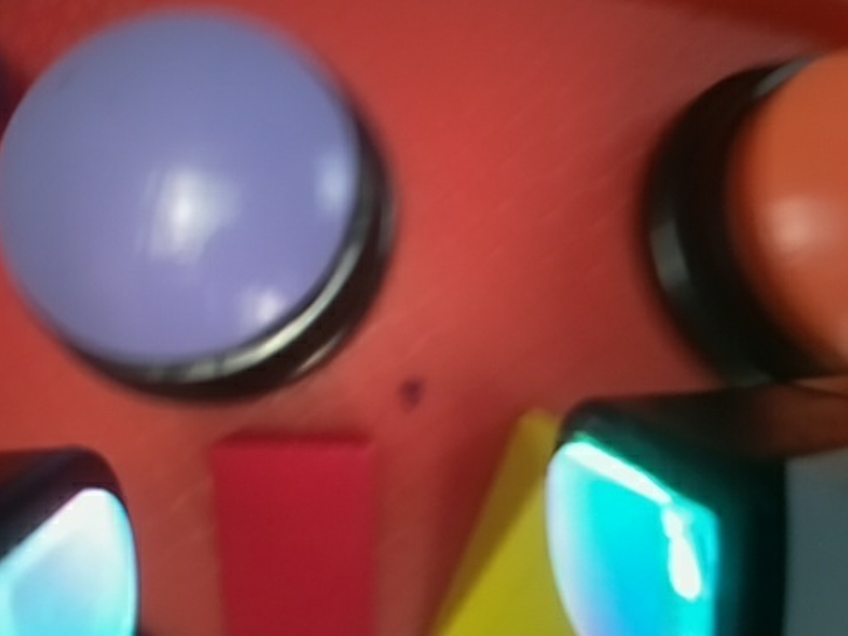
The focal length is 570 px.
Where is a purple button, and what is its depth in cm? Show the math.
Position in the image: (178, 163)
Edge pixels: (177, 12), (177, 362)
Apparent size = 362 - 12 = 350 px
Physical size ≈ 6.8 cm
Distance = focal length × physical size / apparent size = 570 × 6.8 / 350 = 11.1 cm
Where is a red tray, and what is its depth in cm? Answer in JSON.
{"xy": [520, 37], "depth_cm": 14.8}
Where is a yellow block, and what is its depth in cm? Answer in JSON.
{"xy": [505, 633], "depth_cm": 11.1}
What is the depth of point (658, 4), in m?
0.151
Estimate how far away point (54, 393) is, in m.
0.135
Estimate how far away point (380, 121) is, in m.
0.144
